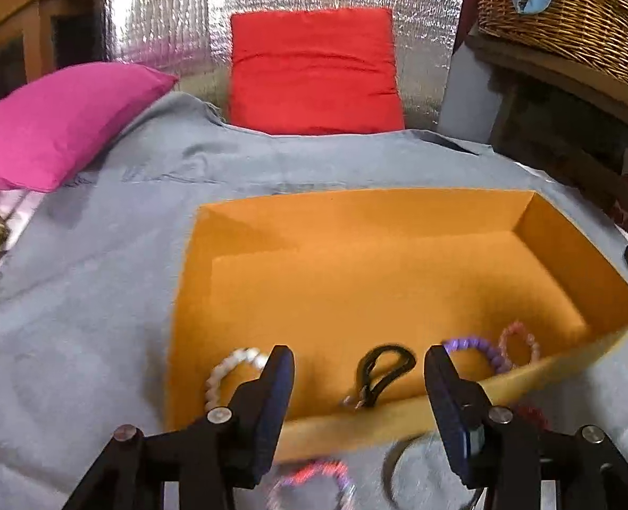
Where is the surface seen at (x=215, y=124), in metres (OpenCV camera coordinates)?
(-0.185, -0.236, 0.544)

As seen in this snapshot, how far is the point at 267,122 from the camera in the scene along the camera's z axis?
62.9 cm

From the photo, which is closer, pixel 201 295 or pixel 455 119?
pixel 201 295

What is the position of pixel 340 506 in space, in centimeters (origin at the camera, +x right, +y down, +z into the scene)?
(1.0, 14.3, 14.6)

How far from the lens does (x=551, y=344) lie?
21.7cm

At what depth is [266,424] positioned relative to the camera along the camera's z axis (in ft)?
0.258

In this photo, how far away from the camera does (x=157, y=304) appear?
0.869 ft

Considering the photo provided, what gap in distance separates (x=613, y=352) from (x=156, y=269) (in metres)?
0.461

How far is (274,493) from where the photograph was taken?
0.501 ft

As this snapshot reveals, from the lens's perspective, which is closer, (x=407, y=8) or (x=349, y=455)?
(x=349, y=455)

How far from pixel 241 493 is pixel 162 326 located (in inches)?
5.84

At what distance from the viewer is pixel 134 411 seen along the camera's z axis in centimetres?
18.9

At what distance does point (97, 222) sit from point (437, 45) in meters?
0.895

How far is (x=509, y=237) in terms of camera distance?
335 mm

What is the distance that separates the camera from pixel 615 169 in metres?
0.547

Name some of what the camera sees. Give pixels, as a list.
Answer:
- pink cushion (54, 139)
- wicker basket (564, 23)
- pink bead bracelet (519, 344)
- purple bead bracelet (471, 343)
- black loop band (381, 373)
- white bead bracelet (232, 373)

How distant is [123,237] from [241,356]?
230mm

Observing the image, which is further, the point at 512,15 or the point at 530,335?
the point at 512,15
